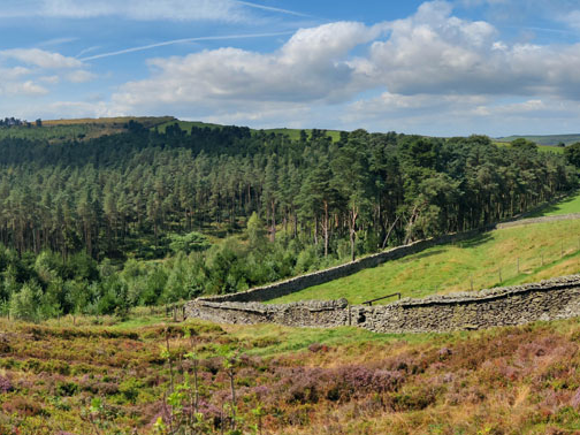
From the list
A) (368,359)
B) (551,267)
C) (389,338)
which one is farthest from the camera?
(551,267)

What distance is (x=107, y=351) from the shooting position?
26.3 metres

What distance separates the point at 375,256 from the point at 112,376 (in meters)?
33.8

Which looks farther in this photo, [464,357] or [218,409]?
[464,357]

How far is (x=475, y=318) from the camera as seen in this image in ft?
82.0

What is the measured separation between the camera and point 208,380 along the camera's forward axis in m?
20.1

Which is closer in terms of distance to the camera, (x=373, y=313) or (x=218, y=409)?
(x=218, y=409)

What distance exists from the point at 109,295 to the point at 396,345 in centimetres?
3901

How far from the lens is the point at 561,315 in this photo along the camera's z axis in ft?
75.2

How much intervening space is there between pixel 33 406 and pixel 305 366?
8860 mm

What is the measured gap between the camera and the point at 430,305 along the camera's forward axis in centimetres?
2657

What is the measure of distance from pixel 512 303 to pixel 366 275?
82.4ft

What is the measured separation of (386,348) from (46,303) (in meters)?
44.9

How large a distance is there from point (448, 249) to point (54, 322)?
2988 centimetres

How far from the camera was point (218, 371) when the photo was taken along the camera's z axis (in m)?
20.9

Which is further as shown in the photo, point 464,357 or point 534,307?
point 534,307

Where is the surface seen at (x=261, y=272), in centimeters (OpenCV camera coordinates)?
(-220, 502, 5980)

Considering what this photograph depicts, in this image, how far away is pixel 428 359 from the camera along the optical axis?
20069mm

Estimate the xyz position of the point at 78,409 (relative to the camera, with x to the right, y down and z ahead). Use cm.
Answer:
(-540, 502, 1745)

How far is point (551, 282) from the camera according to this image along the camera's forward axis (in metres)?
23.3

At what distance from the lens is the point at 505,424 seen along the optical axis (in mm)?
12881

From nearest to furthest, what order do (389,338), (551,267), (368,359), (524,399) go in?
(524,399) → (368,359) → (389,338) → (551,267)

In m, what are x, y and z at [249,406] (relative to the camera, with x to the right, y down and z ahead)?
(-0.98, 5.05, 17.41)
